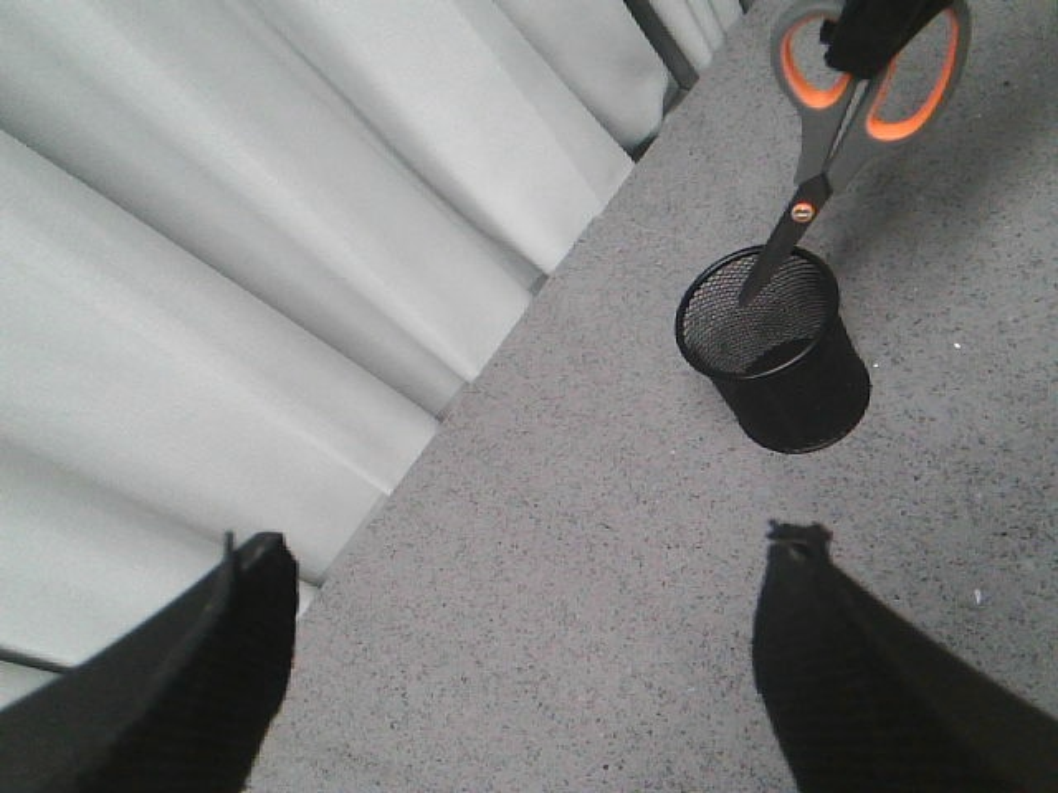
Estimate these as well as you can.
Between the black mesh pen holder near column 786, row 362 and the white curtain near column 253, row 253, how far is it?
343 mm.

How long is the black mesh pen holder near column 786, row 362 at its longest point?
125 mm.

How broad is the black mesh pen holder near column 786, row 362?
80 mm.

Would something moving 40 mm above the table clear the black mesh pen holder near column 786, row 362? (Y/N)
N.

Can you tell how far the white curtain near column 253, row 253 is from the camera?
539 mm.

